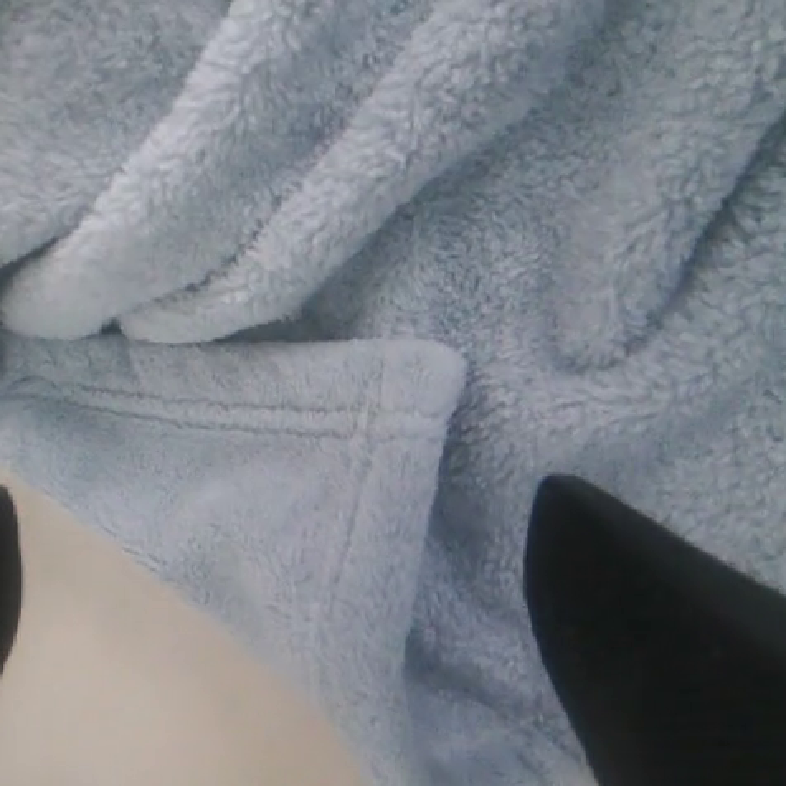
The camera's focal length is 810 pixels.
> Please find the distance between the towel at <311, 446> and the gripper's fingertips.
8.5 cm
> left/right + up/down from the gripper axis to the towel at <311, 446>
right by 0.8 cm, then down by 2.0 cm
